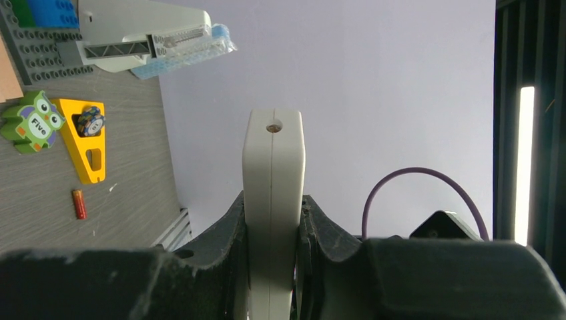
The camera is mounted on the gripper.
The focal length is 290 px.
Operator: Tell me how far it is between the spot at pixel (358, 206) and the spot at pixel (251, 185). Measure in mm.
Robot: 815 millimeters
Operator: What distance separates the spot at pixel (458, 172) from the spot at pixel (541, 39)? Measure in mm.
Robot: 1740 millimeters
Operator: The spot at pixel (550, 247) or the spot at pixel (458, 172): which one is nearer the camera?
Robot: the spot at pixel (458, 172)
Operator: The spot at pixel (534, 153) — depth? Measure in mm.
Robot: 1995 millimeters
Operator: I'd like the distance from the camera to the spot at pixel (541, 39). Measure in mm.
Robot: 1854 millimeters
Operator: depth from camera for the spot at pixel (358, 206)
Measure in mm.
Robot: 863 millimeters
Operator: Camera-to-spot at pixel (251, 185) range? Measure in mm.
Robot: 93 millimeters
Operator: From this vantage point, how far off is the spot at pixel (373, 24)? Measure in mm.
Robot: 779 millimeters
